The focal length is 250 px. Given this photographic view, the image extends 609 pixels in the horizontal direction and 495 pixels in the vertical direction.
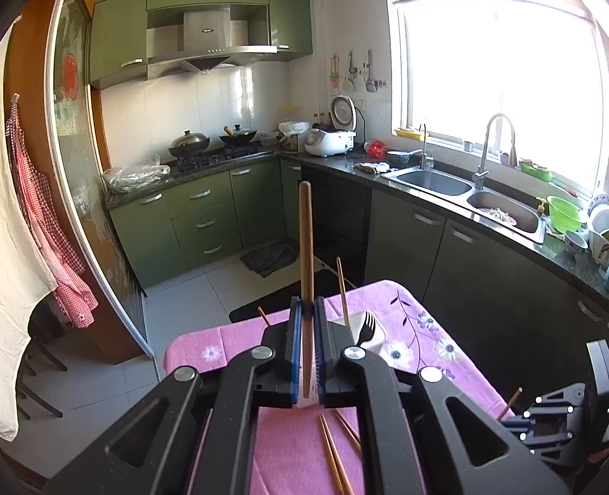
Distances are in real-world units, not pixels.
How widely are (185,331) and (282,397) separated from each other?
1.552m

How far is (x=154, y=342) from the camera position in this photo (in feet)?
4.110

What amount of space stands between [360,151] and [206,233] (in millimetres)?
1240

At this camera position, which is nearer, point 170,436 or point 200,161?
point 170,436

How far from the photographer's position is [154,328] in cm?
134.0

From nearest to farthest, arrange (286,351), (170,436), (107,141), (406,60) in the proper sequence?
(170,436) → (286,351) → (406,60) → (107,141)

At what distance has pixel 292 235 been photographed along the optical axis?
203.5cm

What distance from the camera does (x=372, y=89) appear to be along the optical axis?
1.430 metres

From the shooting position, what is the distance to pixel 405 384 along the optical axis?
0.069m

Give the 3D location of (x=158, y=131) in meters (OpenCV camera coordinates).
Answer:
(-1.162, -0.916, 1.548)

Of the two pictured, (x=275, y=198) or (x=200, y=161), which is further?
(x=275, y=198)

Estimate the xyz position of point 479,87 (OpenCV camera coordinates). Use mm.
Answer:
(1014, -924, 929)

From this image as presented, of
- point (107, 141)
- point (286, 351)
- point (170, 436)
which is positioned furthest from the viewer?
point (107, 141)

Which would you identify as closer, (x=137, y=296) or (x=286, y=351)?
(x=286, y=351)

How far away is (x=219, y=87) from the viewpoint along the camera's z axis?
5.508ft

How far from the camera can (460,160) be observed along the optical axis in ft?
3.771

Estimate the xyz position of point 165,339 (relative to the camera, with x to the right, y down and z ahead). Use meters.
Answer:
(-0.861, 0.572, 1.279)

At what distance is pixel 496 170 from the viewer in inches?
38.28

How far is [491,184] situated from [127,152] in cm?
246.5

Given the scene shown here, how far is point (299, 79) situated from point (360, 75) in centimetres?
69.8

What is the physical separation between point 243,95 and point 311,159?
40.50 inches

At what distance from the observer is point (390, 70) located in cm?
124.3

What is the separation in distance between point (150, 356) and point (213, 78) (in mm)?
2106
